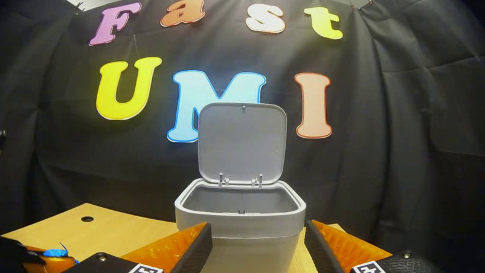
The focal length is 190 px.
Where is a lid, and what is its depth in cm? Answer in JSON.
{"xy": [241, 141], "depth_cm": 41.4}
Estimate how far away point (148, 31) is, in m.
0.632
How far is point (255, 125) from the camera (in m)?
0.410
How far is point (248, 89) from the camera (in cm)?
67.4
